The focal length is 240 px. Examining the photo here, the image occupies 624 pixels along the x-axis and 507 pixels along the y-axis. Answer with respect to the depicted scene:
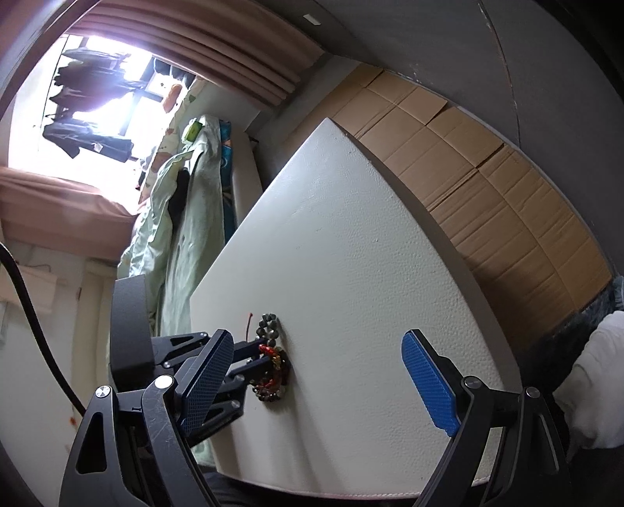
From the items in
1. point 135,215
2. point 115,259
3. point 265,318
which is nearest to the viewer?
point 265,318

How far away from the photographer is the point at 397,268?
0.501 ft

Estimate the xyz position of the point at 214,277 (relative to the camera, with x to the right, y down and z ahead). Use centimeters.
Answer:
(-16.7, 1.6, 37.9)

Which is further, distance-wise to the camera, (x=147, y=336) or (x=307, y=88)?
(x=307, y=88)

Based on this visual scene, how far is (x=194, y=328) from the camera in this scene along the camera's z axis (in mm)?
414

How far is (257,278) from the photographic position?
28.1cm

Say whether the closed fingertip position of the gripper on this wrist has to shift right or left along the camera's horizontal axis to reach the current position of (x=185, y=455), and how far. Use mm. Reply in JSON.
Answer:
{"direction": "left", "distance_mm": 35}

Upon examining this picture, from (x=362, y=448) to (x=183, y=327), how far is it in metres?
0.47

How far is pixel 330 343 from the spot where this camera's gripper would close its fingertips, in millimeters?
59

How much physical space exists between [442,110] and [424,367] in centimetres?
81.6

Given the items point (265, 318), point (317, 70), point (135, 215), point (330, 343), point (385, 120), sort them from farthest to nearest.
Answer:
point (135, 215), point (317, 70), point (385, 120), point (265, 318), point (330, 343)

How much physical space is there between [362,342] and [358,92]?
1.13m

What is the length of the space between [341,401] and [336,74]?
1.48 metres

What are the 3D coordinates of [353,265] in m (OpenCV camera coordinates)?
(0.029, -0.002, 0.182)

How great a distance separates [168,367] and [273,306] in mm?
126

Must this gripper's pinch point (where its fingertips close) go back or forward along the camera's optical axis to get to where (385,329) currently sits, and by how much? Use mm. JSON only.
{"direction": "forward", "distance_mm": 22}

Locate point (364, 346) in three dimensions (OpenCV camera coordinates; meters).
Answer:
(0.034, 0.055, 0.160)

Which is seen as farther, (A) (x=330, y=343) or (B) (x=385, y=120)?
(B) (x=385, y=120)

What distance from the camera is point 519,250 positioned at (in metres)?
0.39

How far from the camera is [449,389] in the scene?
0.07 m

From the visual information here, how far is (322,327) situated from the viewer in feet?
0.63

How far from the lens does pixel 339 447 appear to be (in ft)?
0.50

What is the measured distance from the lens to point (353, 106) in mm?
881

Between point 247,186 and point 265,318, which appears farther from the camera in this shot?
point 247,186

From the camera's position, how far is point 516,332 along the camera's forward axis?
366mm

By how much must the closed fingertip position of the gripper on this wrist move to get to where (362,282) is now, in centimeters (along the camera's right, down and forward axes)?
(3.3, -2.6, 4.3)

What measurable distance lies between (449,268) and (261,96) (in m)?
1.60
